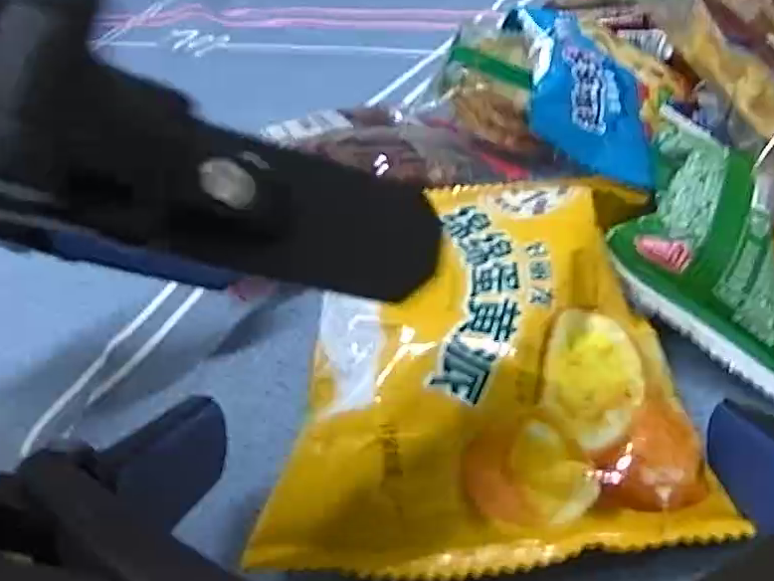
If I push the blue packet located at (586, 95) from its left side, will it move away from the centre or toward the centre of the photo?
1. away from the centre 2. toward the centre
1.
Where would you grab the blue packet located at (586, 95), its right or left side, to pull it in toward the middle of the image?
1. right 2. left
2.
